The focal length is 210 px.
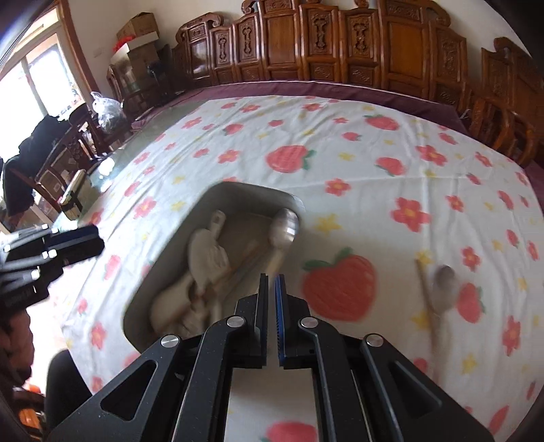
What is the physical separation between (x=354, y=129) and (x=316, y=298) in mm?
342

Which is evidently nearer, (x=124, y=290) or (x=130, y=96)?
(x=124, y=290)

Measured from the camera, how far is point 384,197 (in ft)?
0.838

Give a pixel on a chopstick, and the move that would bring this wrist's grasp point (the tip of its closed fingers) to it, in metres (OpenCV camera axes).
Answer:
(424, 285), offset (0.166, 0.025, 0.048)

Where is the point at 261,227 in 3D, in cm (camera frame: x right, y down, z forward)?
(-1.1, -0.3, 25.8)

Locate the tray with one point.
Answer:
(203, 207)

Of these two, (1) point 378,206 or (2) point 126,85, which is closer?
(1) point 378,206

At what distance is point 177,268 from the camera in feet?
0.730

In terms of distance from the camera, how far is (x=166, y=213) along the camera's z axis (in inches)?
12.44

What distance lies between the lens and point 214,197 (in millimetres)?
249

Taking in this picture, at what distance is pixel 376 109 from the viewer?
41.4 centimetres

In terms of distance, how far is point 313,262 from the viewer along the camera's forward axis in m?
0.223

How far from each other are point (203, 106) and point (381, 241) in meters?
0.706

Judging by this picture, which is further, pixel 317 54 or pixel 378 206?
pixel 317 54

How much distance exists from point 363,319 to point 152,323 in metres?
0.219

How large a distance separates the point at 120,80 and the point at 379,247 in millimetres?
2092

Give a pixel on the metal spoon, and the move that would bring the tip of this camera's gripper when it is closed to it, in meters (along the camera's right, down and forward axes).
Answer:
(284, 224), offset (0.014, -0.042, 0.099)

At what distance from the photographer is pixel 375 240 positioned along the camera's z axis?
8.75 inches

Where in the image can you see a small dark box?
[73, 193]

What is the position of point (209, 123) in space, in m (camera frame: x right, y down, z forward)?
(-0.167, -0.289, 0.502)

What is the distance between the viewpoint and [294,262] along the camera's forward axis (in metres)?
0.226
